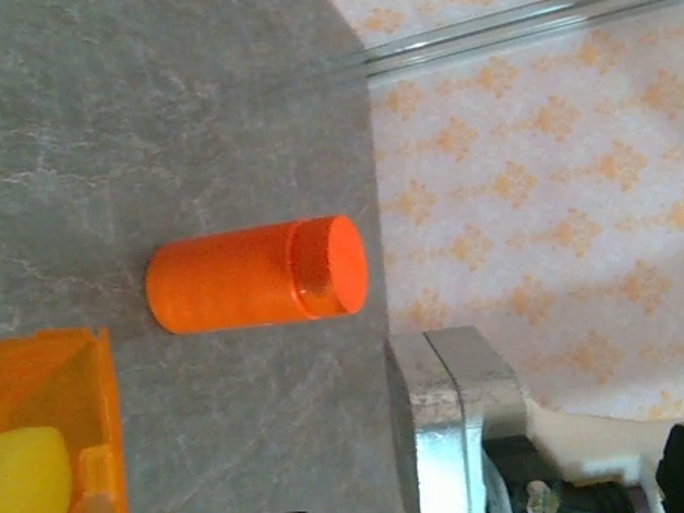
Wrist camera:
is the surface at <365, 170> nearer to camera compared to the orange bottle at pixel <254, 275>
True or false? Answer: false
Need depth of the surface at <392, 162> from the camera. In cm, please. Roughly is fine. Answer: about 78 cm
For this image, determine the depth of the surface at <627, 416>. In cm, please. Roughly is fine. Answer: about 63 cm
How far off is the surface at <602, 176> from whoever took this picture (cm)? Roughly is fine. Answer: about 67 cm
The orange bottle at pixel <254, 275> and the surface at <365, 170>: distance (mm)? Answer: about 416 mm
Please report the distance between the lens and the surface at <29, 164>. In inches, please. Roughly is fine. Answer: about 10 in
